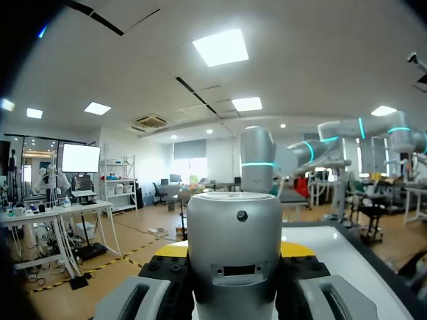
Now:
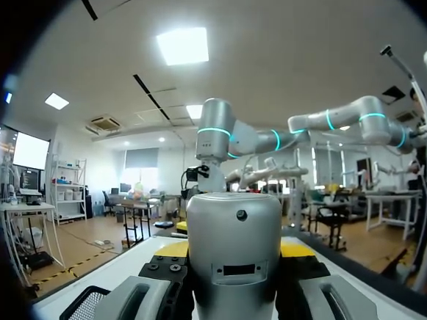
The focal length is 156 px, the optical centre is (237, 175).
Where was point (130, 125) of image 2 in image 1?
[176, 120]
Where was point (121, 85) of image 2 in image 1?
[164, 87]
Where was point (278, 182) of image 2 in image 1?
[325, 169]
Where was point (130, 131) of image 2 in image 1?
[177, 126]
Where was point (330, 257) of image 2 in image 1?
[354, 245]
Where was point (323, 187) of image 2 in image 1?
[367, 175]
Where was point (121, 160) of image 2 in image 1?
[169, 152]
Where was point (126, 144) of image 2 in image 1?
[174, 138]
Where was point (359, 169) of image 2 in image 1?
[401, 158]
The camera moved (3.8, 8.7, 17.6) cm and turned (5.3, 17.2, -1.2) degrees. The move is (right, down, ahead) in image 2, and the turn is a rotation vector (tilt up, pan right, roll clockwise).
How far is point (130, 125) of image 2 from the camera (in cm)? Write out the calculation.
In image 1: (176, 120)
Lens distortion: too large to triangulate
Depth by eye ≈ 328.0 cm
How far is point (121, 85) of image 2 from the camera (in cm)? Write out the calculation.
In image 1: (164, 87)
Lens distortion: too large to triangulate
Depth by eye ≈ 172.5 cm
